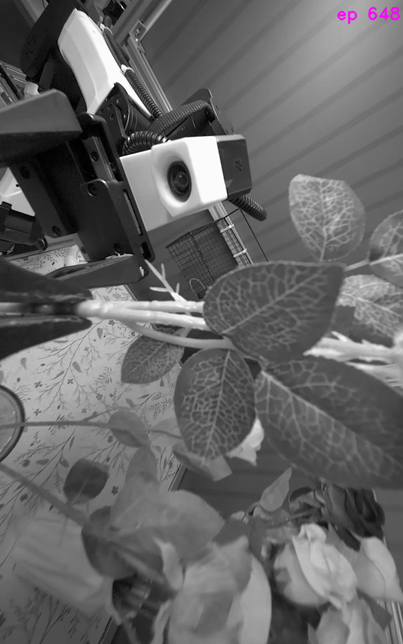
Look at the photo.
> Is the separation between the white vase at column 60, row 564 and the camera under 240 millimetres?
No.
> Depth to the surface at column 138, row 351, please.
Depth: 108 millimetres.
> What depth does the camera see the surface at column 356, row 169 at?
Looks like 484 millimetres.
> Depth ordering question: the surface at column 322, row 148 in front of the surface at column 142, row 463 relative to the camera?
No.
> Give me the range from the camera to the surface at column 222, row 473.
Depth: 230 millimetres.
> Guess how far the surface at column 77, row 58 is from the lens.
About 291 millimetres.
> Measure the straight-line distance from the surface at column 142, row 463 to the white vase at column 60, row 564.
Approximately 228 millimetres.
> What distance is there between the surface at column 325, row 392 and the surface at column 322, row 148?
It comes to 600 millimetres.
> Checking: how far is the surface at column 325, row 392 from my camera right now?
Looks like 61 millimetres.
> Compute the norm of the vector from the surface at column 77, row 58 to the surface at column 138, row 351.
About 410 millimetres apart.
